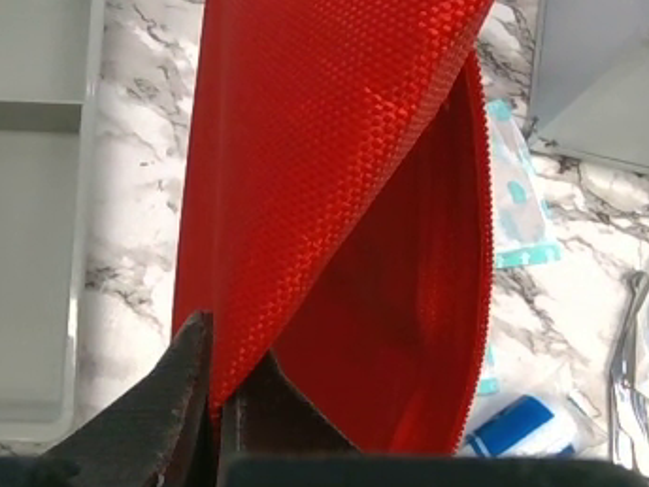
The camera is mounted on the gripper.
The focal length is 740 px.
Question: the depth at the spot at pixel (615, 442), in cm? Use a full sentence.
Answer: Seen from the camera, the spot at pixel (615, 442) lies at a depth of 36.1cm.

Question: depth from camera for the spot at pixel (566, 397)
I need it in cm. Use a full sentence.
Answer: The spot at pixel (566, 397) sits 35.8cm from the camera.

Question: Using depth, how far is the spot at pixel (615, 442) from the spot at pixel (523, 353), in cm? Use a full sentence.
Answer: The straight-line distance between the spot at pixel (615, 442) and the spot at pixel (523, 353) is 5.9cm.

Question: What is the depth value of the spot at pixel (523, 353), in cm? Use a full sentence.
Answer: The picture puts the spot at pixel (523, 353) at a depth of 36.5cm.

Question: Is the spot at pixel (127, 314) set back farther from the camera than the spot at pixel (229, 242)?
Answer: Yes

